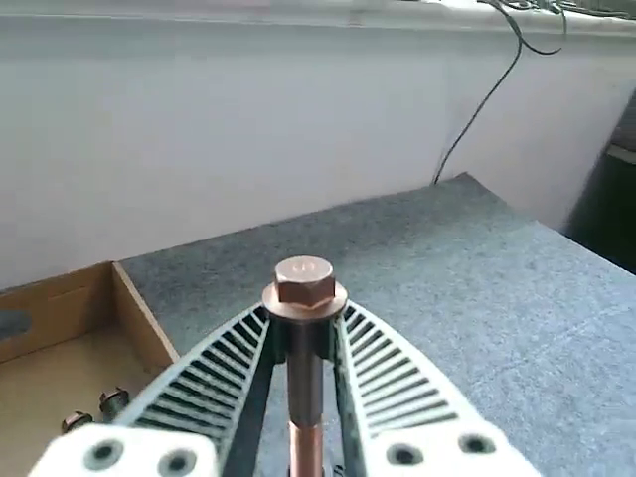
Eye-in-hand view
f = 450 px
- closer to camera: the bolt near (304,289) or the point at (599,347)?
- Going with the bolt near (304,289).
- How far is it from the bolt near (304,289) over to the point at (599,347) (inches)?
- Around 18.4 in.
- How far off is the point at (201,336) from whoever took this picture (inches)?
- The depth is 15.2 in.
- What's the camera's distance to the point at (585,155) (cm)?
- 96.2 cm from the camera.
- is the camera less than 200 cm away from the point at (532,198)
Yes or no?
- Yes
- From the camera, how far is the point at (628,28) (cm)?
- Estimated at 78.5 cm.
